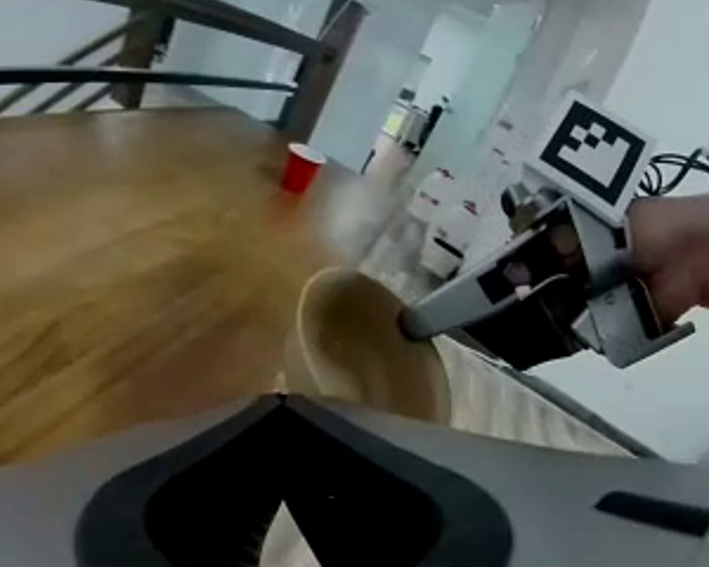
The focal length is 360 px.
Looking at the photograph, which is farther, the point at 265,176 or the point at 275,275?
the point at 265,176

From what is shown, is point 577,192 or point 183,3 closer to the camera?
point 577,192

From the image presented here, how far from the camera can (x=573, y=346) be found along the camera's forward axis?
0.727ft

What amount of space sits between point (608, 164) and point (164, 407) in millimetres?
343

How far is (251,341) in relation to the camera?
0.344m

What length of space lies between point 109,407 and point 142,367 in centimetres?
4.5

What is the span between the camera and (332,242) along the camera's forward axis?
58.2 centimetres

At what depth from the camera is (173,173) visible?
1.633 ft

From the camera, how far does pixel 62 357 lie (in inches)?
8.61

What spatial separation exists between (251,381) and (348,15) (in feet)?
5.872

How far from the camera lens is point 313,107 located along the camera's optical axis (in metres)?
1.671

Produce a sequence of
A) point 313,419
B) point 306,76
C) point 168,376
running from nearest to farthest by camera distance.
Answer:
point 313,419 < point 168,376 < point 306,76

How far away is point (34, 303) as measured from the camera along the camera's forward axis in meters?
0.229

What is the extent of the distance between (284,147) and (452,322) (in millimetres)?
778

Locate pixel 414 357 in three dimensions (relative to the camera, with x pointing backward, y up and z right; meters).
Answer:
(-0.243, -0.050, 0.040)

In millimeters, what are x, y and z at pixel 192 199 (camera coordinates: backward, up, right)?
(-469, 119, -233)

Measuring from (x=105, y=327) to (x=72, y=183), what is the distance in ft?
0.787

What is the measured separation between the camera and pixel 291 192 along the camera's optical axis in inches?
26.05

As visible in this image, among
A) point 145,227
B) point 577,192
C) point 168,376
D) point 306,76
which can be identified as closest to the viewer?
point 577,192

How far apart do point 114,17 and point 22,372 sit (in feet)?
8.461

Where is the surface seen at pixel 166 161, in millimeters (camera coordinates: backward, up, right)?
(-512, 199, -310)

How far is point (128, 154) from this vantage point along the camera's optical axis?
0.471 metres

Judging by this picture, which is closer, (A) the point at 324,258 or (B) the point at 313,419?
(B) the point at 313,419
